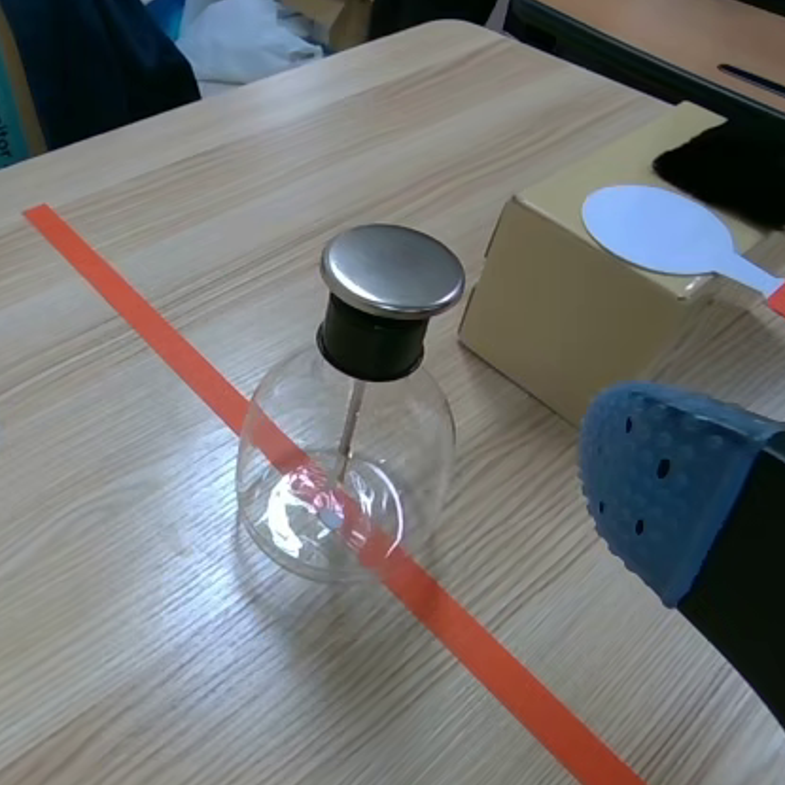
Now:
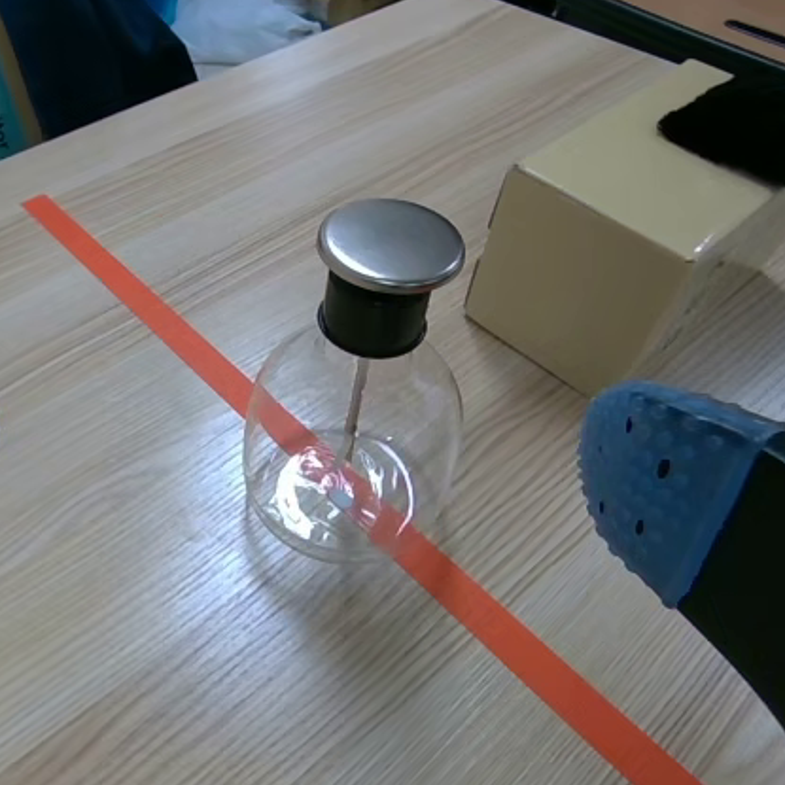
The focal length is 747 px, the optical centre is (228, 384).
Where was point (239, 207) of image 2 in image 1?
[239, 225]
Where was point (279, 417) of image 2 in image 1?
[272, 435]
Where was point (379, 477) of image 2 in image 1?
[369, 499]
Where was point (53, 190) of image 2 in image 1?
[55, 200]
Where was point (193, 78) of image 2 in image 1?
[197, 96]
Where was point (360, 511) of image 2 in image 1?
[349, 532]
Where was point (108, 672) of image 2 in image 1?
[93, 684]
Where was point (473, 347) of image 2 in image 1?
[466, 373]
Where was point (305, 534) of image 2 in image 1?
[294, 552]
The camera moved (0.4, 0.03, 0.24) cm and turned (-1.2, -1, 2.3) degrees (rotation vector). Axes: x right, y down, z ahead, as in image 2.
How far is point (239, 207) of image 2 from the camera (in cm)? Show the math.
Same point in image 1: (239, 225)
Lens distortion: small
With the camera's turn undone = (239, 225) rotated by (1.2, 1, -2.3) degrees = (245, 208)
Disparity in x = 245 − 239 = 6 px, too small to triangulate
Depth by eye ≈ 51.7 cm
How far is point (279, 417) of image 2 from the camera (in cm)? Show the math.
Same point in image 1: (272, 435)
Lens distortion: small
With the camera's turn undone = (272, 435) rotated by (1.2, 1, -2.3) degrees = (287, 417)
Disparity in x = 287 − 279 = 8 px, too small to triangulate
Depth by eye ≈ 30.0 cm
